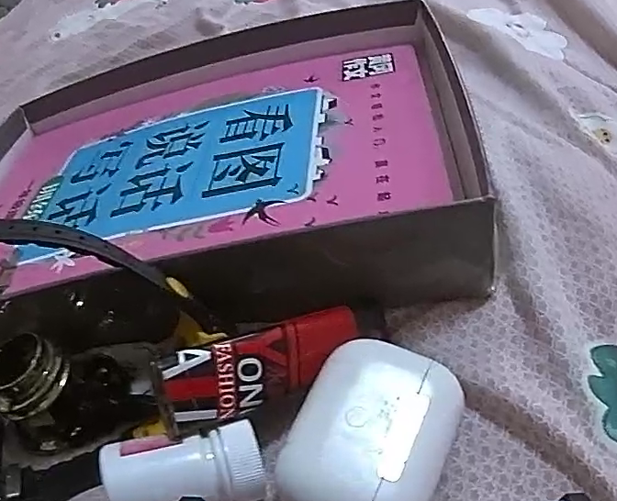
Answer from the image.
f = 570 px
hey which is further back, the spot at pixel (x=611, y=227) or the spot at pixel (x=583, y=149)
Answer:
spot at pixel (x=583, y=149)
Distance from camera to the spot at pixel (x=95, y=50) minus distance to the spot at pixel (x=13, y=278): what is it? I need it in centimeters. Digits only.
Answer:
27
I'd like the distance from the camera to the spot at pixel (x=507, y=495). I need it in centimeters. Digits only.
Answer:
14
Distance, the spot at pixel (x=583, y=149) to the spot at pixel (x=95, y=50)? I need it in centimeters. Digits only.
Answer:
48
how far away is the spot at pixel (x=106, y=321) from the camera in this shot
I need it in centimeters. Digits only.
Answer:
21
